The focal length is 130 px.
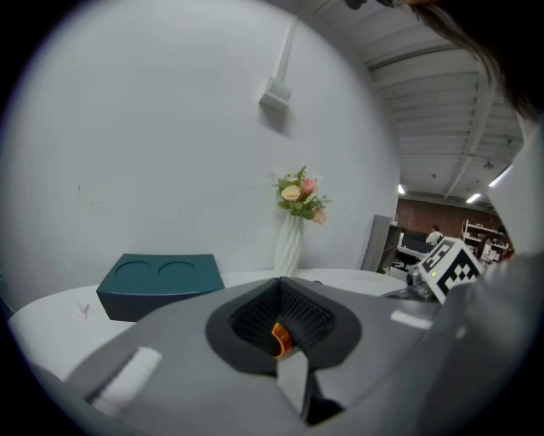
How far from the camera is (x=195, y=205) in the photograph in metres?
0.30

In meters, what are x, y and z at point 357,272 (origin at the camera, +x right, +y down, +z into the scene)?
(0.384, 0.251, 0.495)

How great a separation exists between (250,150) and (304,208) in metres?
0.22

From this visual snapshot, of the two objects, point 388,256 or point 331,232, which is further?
point 388,256

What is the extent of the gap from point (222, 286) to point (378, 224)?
1124 millimetres

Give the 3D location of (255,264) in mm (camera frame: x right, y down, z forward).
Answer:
(-57, 157, 405)

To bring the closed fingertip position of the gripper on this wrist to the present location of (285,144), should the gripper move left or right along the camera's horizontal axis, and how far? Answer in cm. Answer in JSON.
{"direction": "right", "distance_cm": 3.2}

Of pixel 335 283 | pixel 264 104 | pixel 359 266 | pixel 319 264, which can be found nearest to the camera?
pixel 264 104

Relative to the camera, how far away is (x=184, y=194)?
0.28m

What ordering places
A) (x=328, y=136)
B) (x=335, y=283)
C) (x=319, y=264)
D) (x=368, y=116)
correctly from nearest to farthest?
(x=335, y=283) → (x=328, y=136) → (x=319, y=264) → (x=368, y=116)

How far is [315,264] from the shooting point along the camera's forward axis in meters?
0.56

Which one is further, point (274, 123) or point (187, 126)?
point (274, 123)

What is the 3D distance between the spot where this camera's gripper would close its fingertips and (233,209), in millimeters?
273

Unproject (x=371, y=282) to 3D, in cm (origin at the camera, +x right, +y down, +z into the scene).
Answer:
(40.2, 26.6, 41.1)

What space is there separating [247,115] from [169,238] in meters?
0.40

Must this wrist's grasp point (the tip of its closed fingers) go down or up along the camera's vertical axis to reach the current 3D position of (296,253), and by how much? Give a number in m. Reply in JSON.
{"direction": "down", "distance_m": 0.045}

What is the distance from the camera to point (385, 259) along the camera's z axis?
3.012 feet

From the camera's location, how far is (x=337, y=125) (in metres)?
0.49

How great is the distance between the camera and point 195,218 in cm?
30.0

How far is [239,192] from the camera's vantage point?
1.132 ft

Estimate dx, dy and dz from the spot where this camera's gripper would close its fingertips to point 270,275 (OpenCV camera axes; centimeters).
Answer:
(-1.5, 13.9, 28.8)

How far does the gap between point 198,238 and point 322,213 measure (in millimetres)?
355

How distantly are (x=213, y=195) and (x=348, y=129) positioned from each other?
0.72 metres

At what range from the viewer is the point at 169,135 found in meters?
0.23

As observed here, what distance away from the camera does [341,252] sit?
2.174 ft

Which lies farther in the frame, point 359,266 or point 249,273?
point 359,266

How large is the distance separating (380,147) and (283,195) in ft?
3.56
